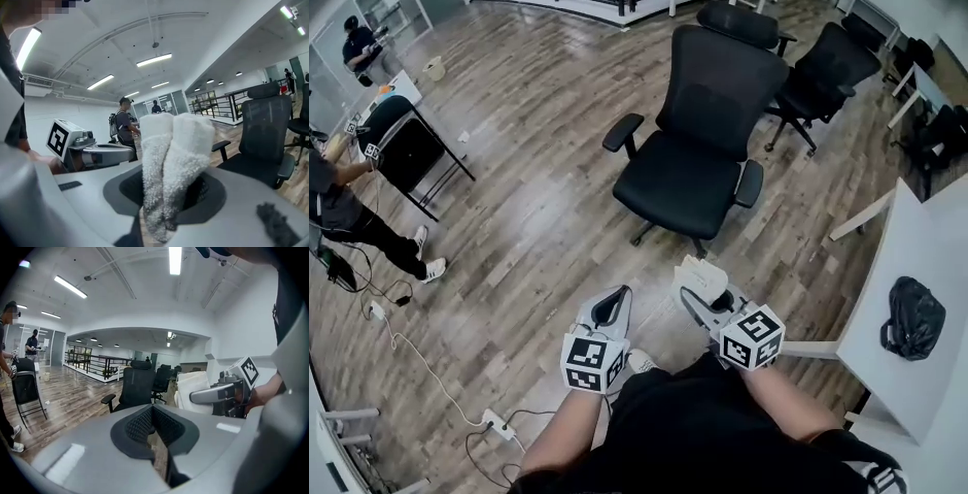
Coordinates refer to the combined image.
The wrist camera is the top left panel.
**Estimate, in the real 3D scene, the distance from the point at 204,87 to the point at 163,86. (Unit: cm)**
about 279.2 cm

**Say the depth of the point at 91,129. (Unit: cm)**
about 424.5 cm

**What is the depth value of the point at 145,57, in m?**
about 3.325 m

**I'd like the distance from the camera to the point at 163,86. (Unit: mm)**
about 5641 mm

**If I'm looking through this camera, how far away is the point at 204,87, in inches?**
about 196.1 in

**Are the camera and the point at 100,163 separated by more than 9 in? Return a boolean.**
false

